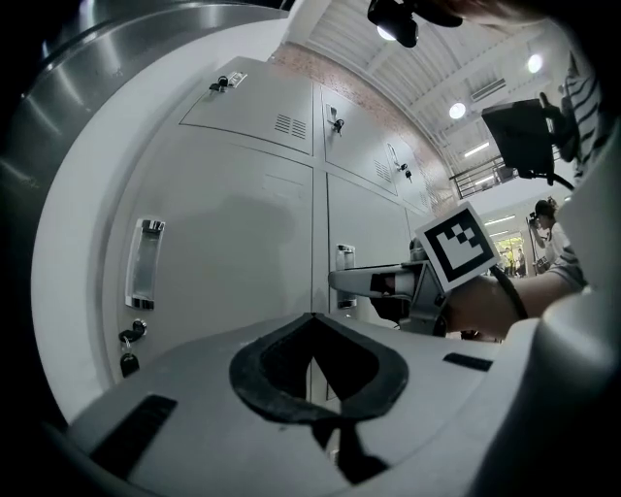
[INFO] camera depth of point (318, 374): 18.8 cm
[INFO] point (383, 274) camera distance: 15.7 cm
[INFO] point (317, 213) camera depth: 24.3 cm
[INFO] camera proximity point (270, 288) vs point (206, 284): point (206, 284)
